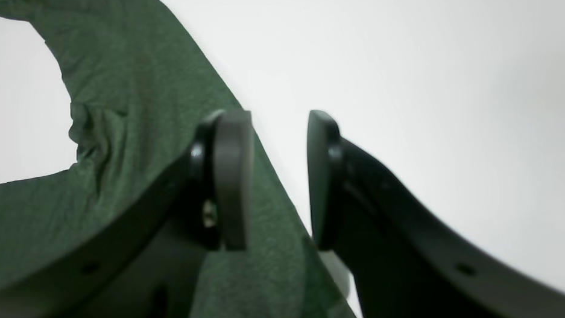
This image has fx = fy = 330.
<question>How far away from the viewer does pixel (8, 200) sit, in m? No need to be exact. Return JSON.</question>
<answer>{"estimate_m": 0.30}</answer>
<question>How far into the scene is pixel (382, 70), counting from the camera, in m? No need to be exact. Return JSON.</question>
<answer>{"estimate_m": 0.25}</answer>
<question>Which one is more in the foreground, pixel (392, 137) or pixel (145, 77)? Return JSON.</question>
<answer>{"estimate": "pixel (392, 137)"}</answer>
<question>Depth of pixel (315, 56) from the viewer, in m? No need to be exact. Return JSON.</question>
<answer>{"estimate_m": 0.27}</answer>
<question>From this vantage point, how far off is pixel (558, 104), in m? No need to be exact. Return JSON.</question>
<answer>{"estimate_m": 0.21}</answer>
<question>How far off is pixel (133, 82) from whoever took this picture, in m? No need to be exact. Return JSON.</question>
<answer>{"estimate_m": 0.31}</answer>
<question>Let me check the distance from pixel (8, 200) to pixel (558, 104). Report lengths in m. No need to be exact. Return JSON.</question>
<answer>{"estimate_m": 0.44}</answer>
